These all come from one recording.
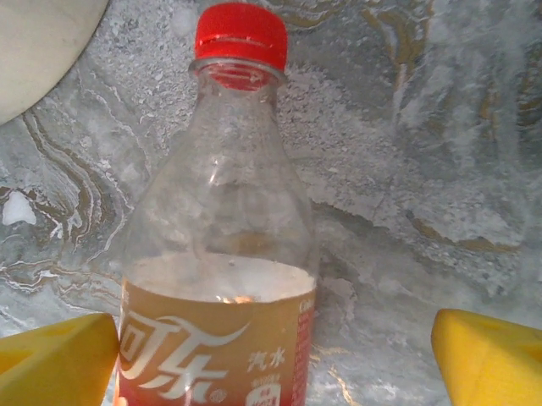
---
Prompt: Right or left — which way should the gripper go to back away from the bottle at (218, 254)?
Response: right

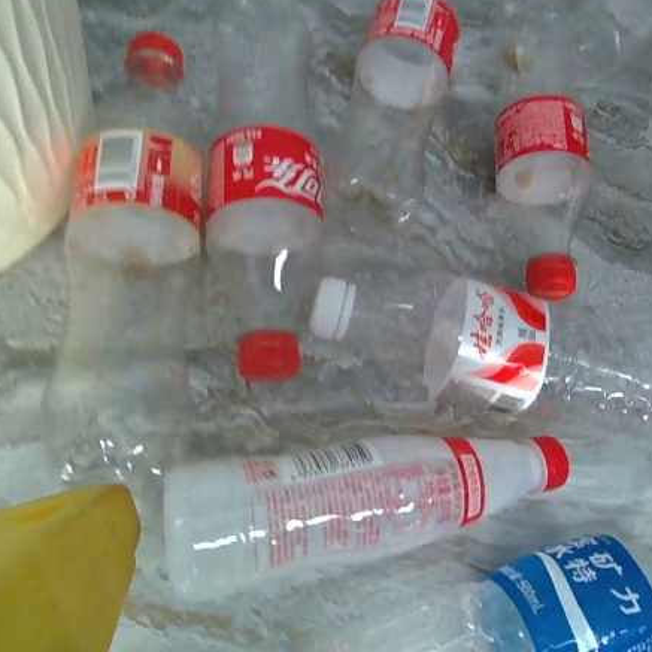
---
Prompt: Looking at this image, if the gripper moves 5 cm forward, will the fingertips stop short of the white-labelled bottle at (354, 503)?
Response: yes

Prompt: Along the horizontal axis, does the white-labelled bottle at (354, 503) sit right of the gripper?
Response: no

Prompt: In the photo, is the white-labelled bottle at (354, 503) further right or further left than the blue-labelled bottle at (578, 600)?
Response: left

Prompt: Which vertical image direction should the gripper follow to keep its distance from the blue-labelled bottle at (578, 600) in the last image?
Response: up

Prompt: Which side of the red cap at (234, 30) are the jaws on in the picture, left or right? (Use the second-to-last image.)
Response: right

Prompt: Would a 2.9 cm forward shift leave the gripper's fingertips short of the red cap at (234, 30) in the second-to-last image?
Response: yes

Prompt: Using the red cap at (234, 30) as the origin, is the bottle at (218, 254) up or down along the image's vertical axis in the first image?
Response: down

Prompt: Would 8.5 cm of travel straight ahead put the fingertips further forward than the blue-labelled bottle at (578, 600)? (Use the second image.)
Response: no

